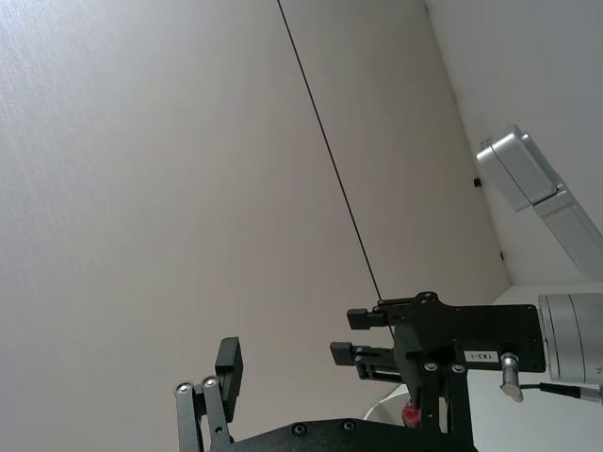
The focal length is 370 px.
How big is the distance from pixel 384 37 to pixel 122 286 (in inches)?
25.65

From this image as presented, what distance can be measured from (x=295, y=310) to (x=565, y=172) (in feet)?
1.888

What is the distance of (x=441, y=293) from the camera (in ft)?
2.267

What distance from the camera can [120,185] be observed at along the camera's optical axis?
40.8 centimetres

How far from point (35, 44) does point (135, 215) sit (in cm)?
20.6

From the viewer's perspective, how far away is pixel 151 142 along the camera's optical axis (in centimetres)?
43.8

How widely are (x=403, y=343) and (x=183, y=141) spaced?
382 mm

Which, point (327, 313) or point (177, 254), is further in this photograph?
point (327, 313)

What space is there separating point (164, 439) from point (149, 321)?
0.395 feet

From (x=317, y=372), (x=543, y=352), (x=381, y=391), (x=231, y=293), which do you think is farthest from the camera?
(x=381, y=391)

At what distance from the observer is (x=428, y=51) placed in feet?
2.637

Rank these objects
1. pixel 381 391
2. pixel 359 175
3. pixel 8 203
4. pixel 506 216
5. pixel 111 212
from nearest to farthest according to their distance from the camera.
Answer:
pixel 8 203, pixel 111 212, pixel 381 391, pixel 359 175, pixel 506 216

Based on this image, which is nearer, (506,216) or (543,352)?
(543,352)

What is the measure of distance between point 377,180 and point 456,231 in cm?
22.9

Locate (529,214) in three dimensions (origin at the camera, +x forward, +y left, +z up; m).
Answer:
(0.762, -0.470, 0.013)

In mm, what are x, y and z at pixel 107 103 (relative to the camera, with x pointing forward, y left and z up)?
(420, 222, 134)

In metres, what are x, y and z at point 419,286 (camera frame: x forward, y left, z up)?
(0.658, -0.207, -0.117)

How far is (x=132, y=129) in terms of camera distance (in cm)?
42.9

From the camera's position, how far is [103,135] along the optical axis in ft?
1.344

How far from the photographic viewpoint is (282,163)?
0.538 meters

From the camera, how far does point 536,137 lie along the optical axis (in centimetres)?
71.2

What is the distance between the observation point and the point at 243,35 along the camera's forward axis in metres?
0.544

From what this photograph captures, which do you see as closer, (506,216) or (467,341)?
(467,341)
